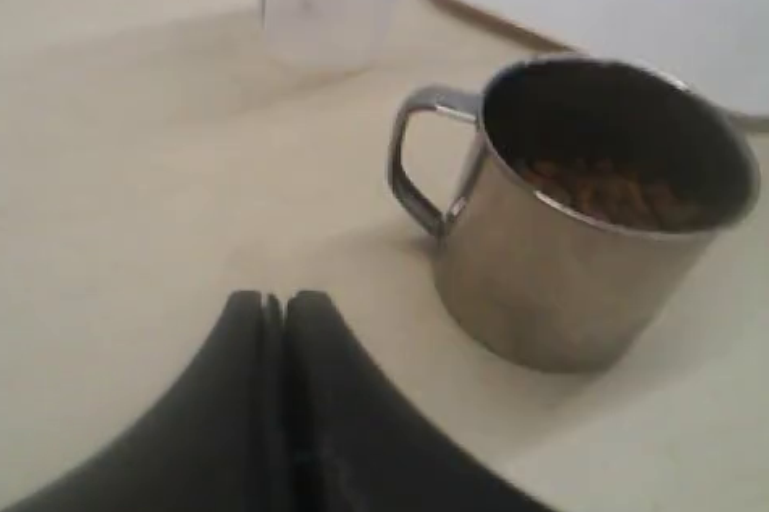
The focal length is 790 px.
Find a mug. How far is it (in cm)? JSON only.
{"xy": [556, 283], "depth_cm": 24.4}
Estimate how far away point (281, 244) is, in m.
0.304
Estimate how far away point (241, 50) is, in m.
0.388
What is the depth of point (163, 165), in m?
0.330
